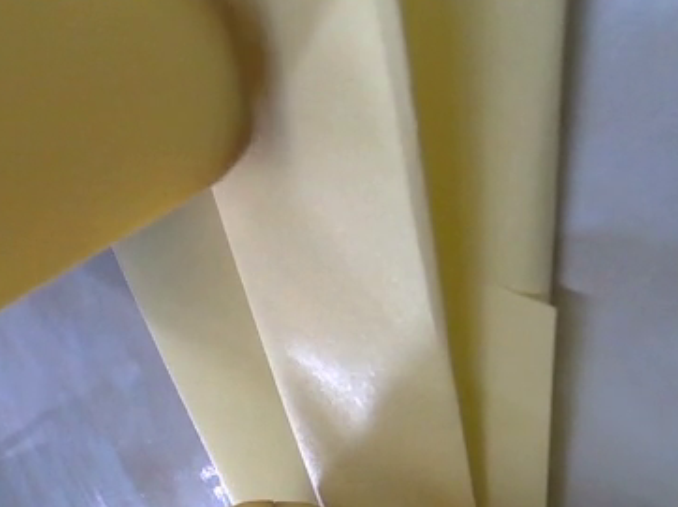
Can you tell how far point [315, 15] is from the camera?
(A) 38 mm
(B) 162 mm
(C) 62 mm
(D) 100 mm
Answer: C
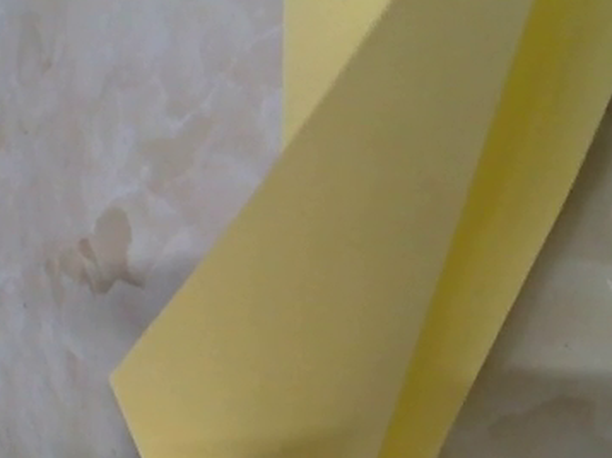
Can you tell how far point [479, 434] is from the camera?
(A) 47 mm
(B) 118 mm
(C) 74 mm
(D) 29 mm
Answer: B
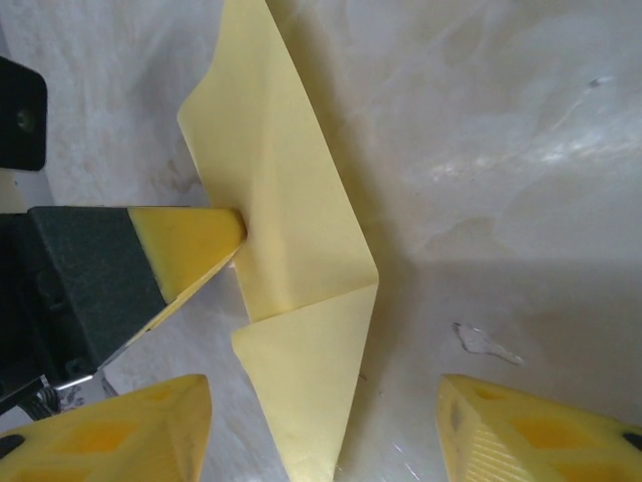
Can you tell how far point [248, 392] is from the camera?
(A) 210 mm
(B) 399 mm
Answer: A
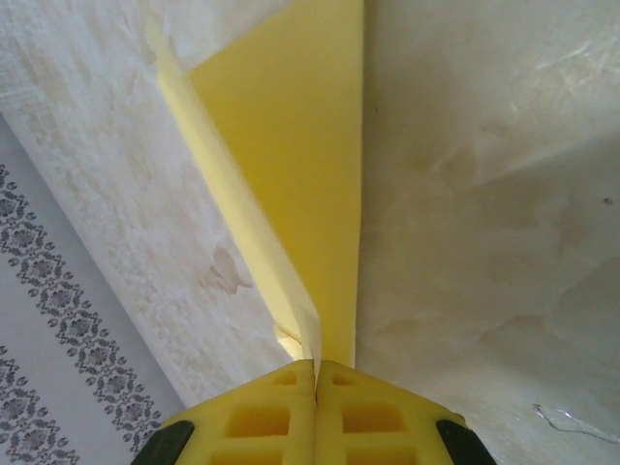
Can you tell how far point [353, 26] is from the camera?
(A) 38 mm
(B) 81 mm
Answer: B
